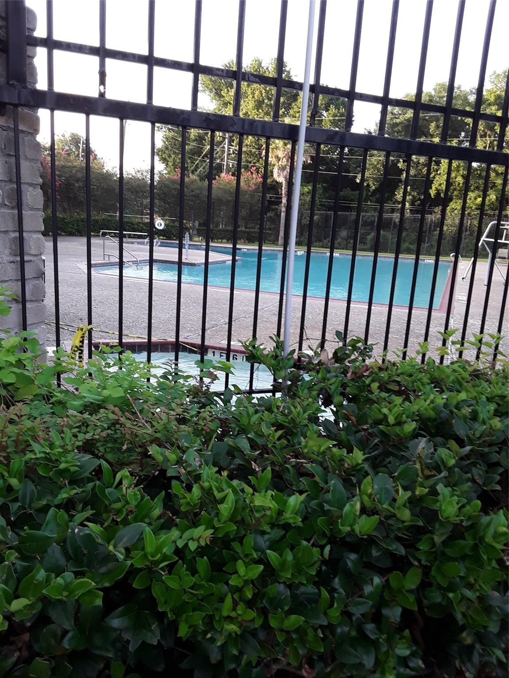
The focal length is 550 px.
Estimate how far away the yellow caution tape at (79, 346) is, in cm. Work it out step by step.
Opposite edges: (89, 325), (79, 366)
Physical size ≈ 16.2 cm
Size in the image = sqrt((89 - 79)^2 + (366 - 325)^2) = 42 px
Distance from the camera = focal length * physical size / size in the image = 550 * 16.2 / 42 = 212.1 cm
